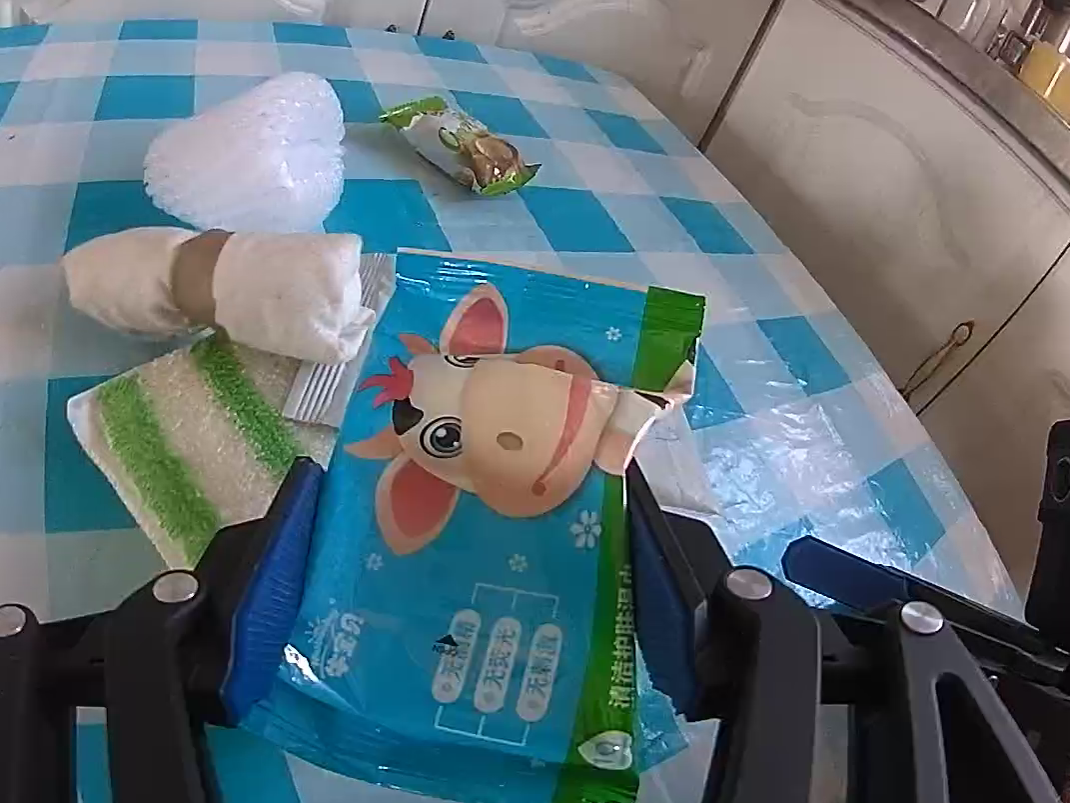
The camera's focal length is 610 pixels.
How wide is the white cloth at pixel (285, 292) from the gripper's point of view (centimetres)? 4.1 cm wide.
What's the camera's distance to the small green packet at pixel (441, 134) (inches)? Close to 12.1 in.
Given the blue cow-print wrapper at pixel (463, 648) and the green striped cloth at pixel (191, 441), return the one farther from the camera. The green striped cloth is the farther one.
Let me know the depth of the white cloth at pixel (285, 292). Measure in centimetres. It's about 16.0 cm away.
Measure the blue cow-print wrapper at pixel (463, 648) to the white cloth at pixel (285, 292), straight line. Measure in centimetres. About 10.4 cm.
